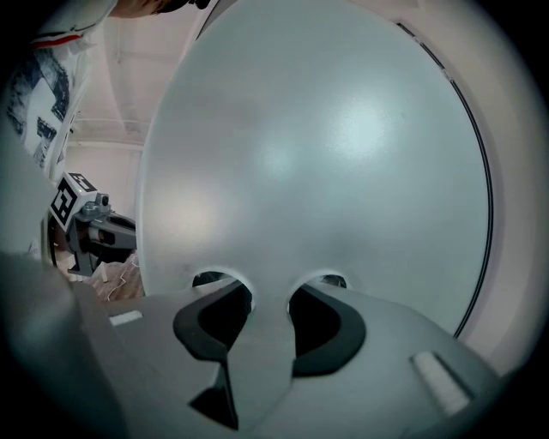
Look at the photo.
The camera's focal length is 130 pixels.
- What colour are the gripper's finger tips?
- Black
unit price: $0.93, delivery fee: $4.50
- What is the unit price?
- The unit price is $0.93.
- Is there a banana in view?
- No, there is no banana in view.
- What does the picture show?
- A fisheye view over a grey gripper with black finger tips, facing a large, smooth, pale surface, with a cube bearing black-and-white markers off to the left.
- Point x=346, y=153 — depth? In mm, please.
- Approx. 94 millimeters
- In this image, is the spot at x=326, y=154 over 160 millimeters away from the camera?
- No
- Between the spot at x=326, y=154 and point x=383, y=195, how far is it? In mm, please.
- Approx. 61 millimeters
